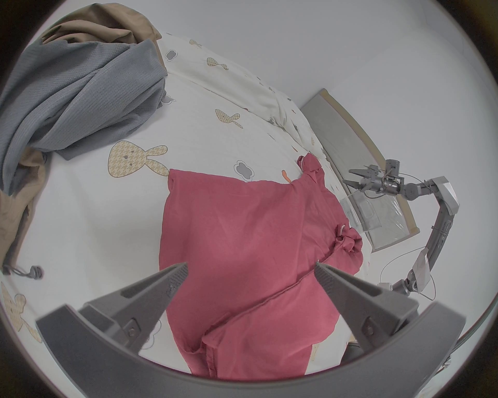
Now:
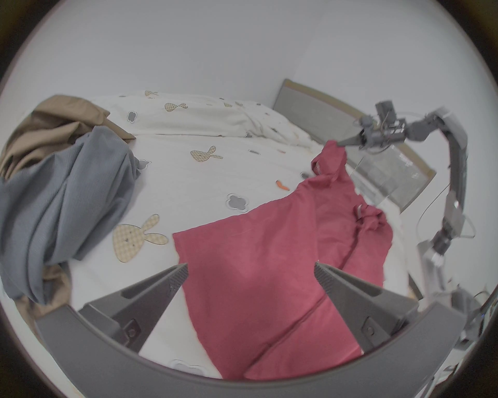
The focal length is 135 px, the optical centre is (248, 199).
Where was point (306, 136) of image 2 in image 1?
[320, 147]
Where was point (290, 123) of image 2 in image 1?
[311, 129]
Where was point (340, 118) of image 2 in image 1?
[356, 146]
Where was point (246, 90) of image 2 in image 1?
[284, 81]
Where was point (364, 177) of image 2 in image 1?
[353, 207]
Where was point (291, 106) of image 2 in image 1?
[318, 116]
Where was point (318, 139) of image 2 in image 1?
[328, 155]
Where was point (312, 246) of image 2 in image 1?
[296, 236]
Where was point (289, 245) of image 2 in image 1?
[276, 227]
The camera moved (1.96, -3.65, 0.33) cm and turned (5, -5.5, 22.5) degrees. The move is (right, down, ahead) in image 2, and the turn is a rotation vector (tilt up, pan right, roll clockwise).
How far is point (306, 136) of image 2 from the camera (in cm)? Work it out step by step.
In image 1: (320, 147)
Lens distortion: too large to triangulate
Estimated depth ≈ 70.0 cm
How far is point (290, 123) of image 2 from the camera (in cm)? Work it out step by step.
In image 1: (311, 129)
Lens distortion: too large to triangulate
Estimated depth ≈ 78.1 cm
